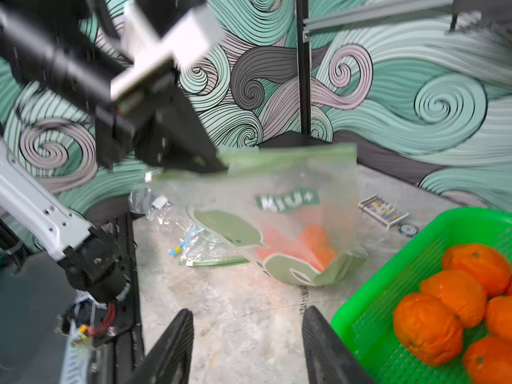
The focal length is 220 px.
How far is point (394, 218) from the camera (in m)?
0.513
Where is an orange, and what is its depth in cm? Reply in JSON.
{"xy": [427, 327], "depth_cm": 27.2}
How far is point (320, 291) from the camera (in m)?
0.403
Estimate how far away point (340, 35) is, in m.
0.670
